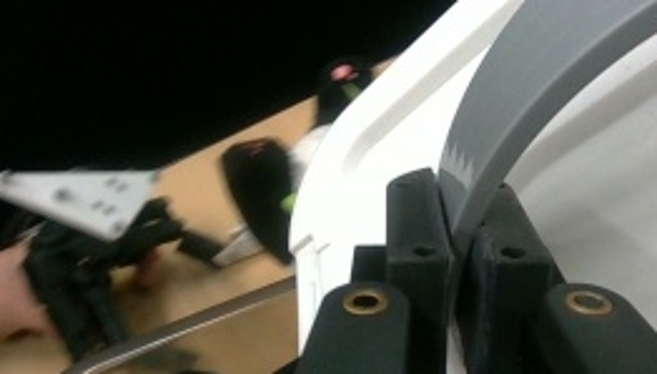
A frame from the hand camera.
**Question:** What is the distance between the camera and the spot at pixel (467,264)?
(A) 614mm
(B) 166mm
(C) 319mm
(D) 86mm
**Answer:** D

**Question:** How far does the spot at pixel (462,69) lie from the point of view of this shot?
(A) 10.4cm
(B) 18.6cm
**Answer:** B

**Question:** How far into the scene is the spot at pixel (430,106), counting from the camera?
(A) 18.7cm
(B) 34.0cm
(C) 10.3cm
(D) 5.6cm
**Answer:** A

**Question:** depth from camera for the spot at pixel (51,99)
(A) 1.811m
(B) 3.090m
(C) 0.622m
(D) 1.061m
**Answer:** C

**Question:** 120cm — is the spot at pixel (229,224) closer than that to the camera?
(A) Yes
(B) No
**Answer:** A

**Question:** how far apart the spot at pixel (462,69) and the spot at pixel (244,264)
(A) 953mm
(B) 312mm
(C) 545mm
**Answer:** B

